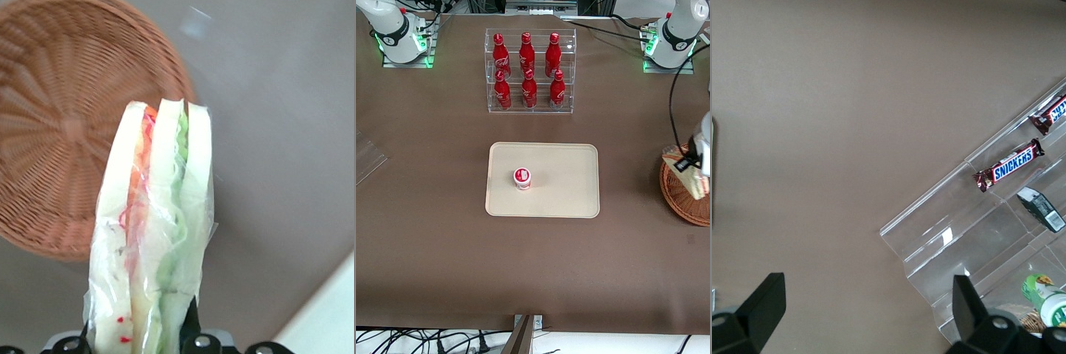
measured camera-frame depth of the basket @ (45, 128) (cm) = 44
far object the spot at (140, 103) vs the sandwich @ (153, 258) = spot at (140, 103)
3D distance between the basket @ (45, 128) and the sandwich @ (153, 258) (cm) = 36
